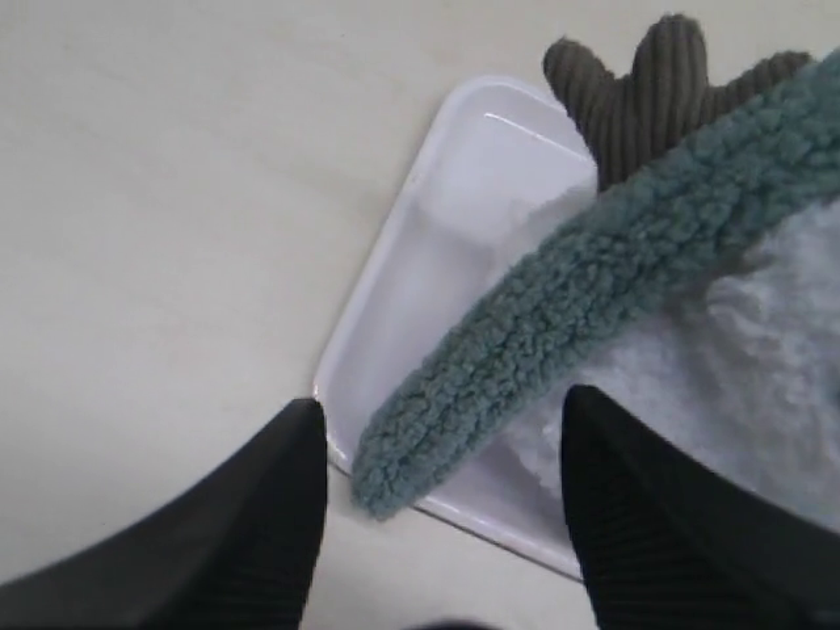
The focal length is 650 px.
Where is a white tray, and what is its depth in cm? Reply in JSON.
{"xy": [440, 251], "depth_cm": 28.9}
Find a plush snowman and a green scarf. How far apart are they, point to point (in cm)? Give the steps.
Plush snowman: at (768, 361), depth ~ 15.2 cm
Green scarf: at (591, 302), depth ~ 17.0 cm
Offset across the image ~ 3.9 cm
Depth offset = 17.0 - 15.2 = 1.8 cm
Distance = sqrt(offset across the image**2 + depth offset**2) = sqrt(3.9**2 + 1.8**2) = 4.3 cm
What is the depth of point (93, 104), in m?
0.277
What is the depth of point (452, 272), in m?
0.288
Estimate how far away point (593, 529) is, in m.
0.102
